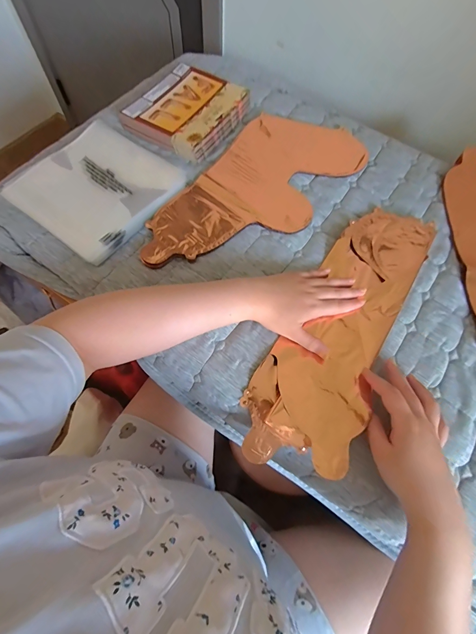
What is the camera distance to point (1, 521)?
201mm

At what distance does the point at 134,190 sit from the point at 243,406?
38.7 centimetres

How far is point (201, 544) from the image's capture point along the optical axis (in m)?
0.283

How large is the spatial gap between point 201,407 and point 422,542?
342 mm

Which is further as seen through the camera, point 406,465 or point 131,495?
point 406,465

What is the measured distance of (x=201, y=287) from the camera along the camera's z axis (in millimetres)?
393

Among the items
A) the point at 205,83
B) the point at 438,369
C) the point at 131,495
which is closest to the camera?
the point at 131,495

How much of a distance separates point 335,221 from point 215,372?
0.321 meters

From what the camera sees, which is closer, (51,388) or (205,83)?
(51,388)

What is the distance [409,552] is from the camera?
302 millimetres

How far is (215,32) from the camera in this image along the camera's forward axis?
2.717 ft

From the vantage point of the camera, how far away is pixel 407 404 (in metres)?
0.340

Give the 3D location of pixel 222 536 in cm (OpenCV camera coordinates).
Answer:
(-1.6, 22.8, 31.7)

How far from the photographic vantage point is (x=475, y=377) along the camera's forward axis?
1.339ft

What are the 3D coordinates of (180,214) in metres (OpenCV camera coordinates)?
(-0.092, -0.163, 0.484)

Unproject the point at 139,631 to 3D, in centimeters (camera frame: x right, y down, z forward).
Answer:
(-6.4, 20.4, 19.8)

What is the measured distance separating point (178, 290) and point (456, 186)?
526mm

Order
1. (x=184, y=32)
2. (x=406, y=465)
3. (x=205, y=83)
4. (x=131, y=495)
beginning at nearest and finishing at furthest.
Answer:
(x=131, y=495)
(x=406, y=465)
(x=205, y=83)
(x=184, y=32)

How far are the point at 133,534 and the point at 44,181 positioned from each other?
51.2 centimetres

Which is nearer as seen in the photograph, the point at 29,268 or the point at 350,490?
the point at 350,490

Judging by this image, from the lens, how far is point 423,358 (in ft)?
1.376

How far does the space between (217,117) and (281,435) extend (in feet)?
1.816

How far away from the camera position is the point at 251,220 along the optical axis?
503 mm
